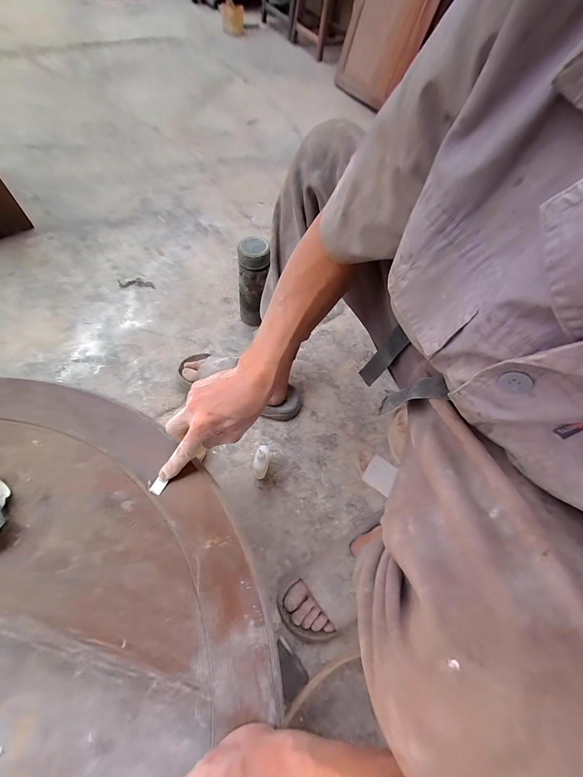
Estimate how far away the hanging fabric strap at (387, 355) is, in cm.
44.4
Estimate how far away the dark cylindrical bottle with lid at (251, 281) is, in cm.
70.2
